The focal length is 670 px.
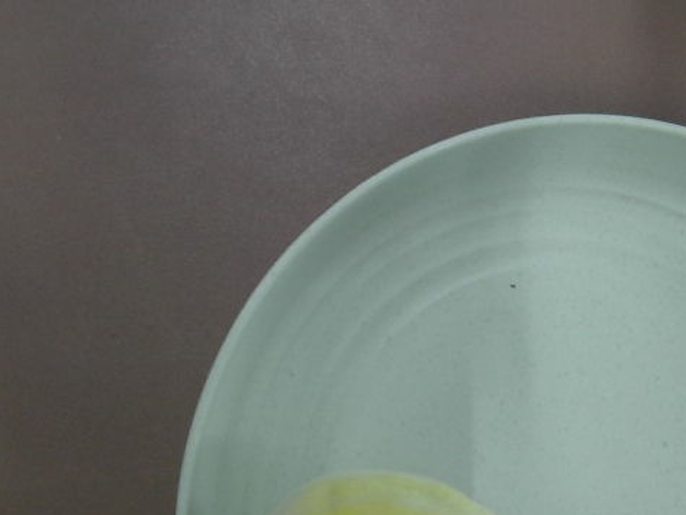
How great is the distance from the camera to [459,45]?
222 millimetres

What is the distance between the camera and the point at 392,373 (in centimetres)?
20.1

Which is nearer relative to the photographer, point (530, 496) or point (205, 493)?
point (205, 493)

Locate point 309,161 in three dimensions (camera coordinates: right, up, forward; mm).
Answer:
(-11, 30, 212)

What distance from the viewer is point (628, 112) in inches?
8.97

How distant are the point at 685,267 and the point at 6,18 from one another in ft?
0.74

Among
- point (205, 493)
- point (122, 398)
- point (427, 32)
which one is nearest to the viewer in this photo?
point (205, 493)

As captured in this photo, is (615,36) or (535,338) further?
(615,36)

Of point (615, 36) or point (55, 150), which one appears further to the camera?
point (615, 36)

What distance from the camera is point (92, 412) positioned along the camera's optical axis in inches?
7.66

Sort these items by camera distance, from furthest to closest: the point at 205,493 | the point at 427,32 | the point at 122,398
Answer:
the point at 427,32 → the point at 122,398 → the point at 205,493

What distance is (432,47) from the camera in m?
0.22

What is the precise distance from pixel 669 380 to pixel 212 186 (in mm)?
154

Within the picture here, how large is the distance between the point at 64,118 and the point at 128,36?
0.107ft

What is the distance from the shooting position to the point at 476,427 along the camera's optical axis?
0.20m

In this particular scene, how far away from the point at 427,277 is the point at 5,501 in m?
0.14

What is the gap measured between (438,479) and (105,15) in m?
0.18

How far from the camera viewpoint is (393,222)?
195mm

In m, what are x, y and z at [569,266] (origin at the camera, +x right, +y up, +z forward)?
(0.070, -0.003, 0.213)

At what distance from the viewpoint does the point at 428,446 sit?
0.20 meters

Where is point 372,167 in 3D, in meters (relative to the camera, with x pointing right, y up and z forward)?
(0.009, 0.029, 0.214)

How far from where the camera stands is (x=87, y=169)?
202 millimetres

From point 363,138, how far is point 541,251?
66 millimetres
